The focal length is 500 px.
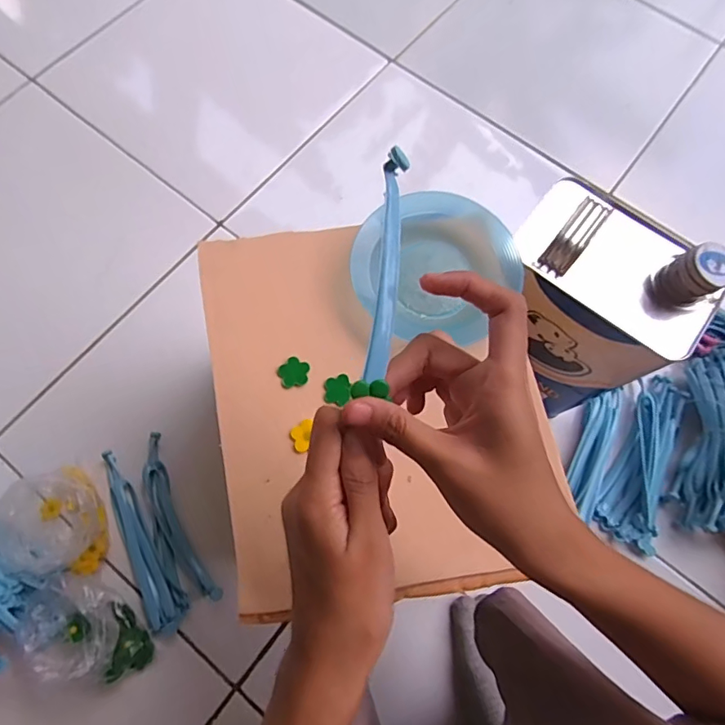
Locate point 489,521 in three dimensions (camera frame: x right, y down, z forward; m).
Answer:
(0.053, 0.066, 0.213)

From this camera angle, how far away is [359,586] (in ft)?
0.718

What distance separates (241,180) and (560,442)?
59.4cm

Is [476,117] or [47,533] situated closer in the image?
[47,533]

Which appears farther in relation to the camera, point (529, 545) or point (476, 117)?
point (476, 117)

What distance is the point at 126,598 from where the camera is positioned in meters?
0.531

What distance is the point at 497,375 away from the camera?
21.4 cm

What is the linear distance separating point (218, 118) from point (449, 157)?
0.359m

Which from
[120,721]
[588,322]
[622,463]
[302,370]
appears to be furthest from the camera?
[622,463]

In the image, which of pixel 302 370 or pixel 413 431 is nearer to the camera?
pixel 413 431

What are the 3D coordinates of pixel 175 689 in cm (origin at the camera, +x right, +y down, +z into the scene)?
(-19.7, 34.4, 52.1)

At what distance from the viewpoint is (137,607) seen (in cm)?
53.1

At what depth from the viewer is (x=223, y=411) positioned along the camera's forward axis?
358 millimetres

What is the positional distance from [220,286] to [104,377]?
0.338 metres

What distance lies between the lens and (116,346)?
2.073 feet

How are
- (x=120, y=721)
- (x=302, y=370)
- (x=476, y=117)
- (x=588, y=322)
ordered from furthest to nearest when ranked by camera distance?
(x=476, y=117), (x=120, y=721), (x=588, y=322), (x=302, y=370)

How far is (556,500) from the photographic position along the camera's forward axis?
0.218m

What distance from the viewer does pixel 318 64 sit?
76.1 cm

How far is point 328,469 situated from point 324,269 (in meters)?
0.201

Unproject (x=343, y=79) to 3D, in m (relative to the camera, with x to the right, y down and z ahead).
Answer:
(-0.031, -0.443, 0.765)

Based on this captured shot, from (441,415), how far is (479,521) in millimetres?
68

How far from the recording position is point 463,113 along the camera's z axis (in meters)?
0.729

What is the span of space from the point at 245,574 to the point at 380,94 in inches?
27.38
